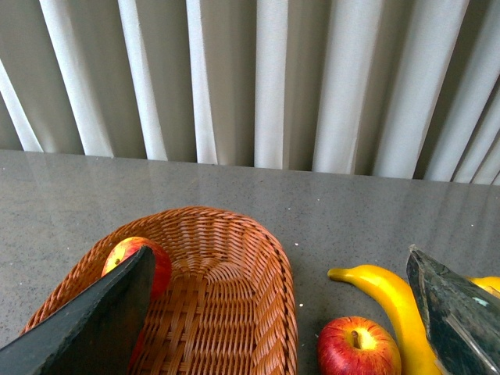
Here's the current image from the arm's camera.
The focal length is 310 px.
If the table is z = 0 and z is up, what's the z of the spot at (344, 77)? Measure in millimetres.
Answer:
203 mm
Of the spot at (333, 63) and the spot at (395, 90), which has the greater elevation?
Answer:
the spot at (333, 63)
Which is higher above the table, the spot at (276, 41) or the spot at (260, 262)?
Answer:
the spot at (276, 41)
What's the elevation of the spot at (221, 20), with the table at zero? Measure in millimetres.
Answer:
291 mm
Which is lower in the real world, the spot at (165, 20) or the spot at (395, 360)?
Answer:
the spot at (395, 360)
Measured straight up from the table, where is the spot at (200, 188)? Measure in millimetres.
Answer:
0 mm
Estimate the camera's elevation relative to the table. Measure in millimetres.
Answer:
321 mm
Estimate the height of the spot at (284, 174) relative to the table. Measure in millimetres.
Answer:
0 mm
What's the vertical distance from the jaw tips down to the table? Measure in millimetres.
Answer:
250 mm
